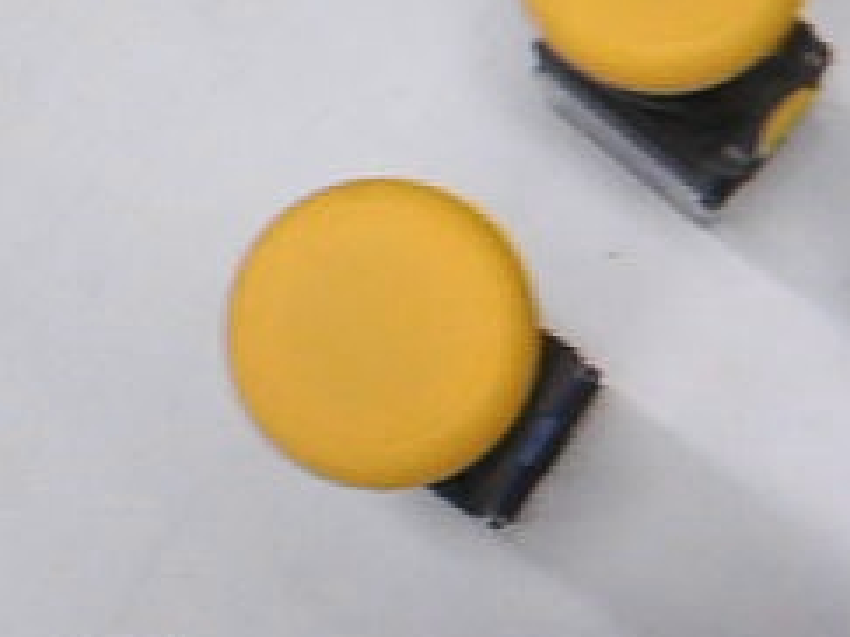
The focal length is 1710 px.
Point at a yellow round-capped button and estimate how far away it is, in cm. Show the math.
Pixel: (379, 299)
Endpoints: (274, 222), (494, 442)
Size in pixels = √((494 − 274)² + (442 − 222)²) = 311 px
Physical size ≈ 3.8 cm
Distance = focal length × physical size / size in pixels = 1710 × 3.8 / 311 = 20.9 cm
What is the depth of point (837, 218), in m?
0.280
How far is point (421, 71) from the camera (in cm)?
28.7
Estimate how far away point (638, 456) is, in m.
0.275
